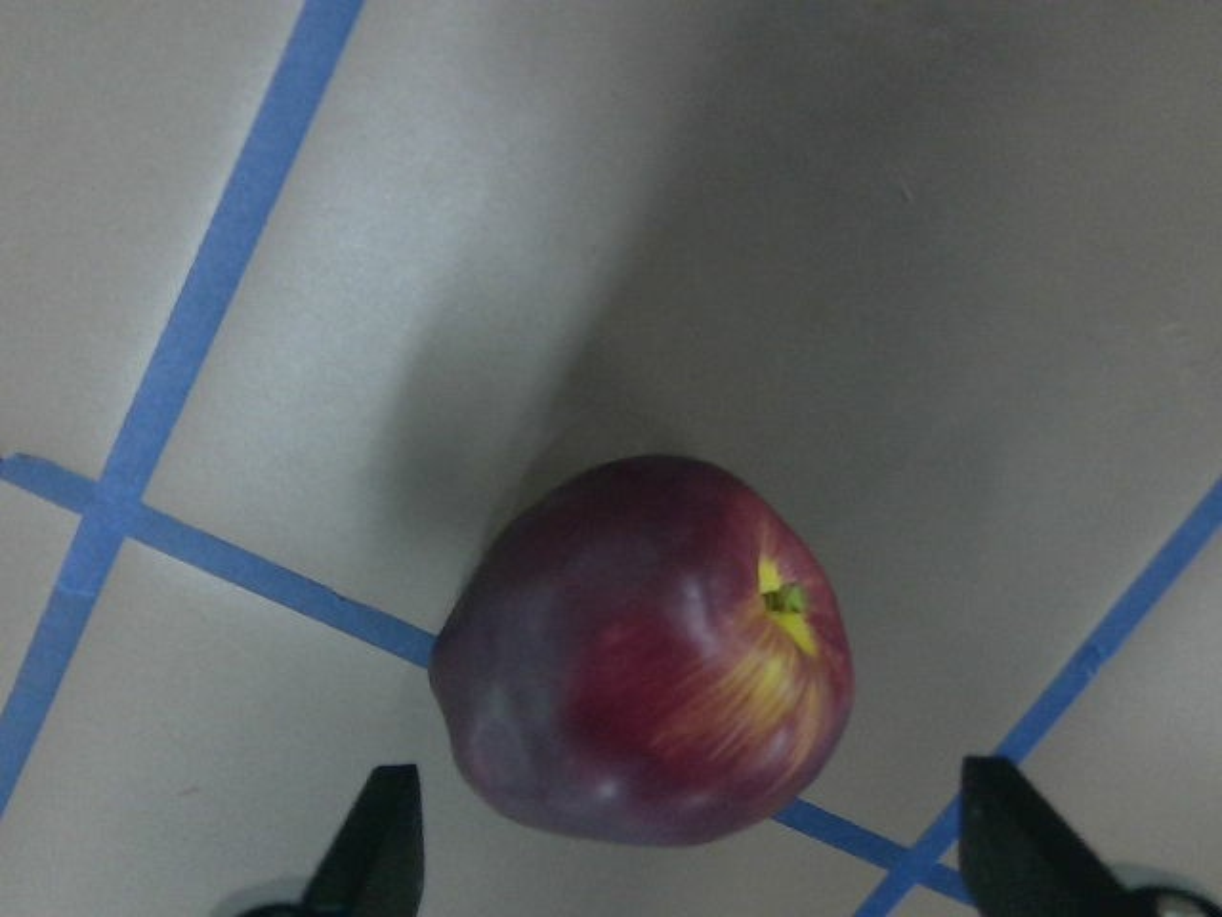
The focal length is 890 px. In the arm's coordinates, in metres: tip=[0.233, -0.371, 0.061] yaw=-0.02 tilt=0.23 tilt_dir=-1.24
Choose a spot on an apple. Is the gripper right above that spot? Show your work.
Apple: pixel (642, 667)
Spot straight below the gripper: (684, 777)
Gap right in the picture ~ -0.007 m
Gap up in the picture ~ 0.018 m
Picture right, in the arm's axes = (cos(yaw), sin(yaw)) = (cos(-0.02), sin(-0.02)) = (1.000, -0.020)
Picture up, in the arm's axes = (-sin(yaw), cos(yaw)) = (0.020, 1.000)
Move = gap right * picture right + gap up * picture up = -0.007 * (1.000, -0.020) + 0.018 * (0.020, 1.000) = (-0.007, 0.018) m
New position = tip + move = (0.233, -0.371) + (-0.007, 0.018) = (0.226, -0.353) m
Length of the move = sqrt((-0.007)**2 + 0.018**2) = 0.019 m
Lined up (within 0.02 m)? 0.019 < 0.02, so yes
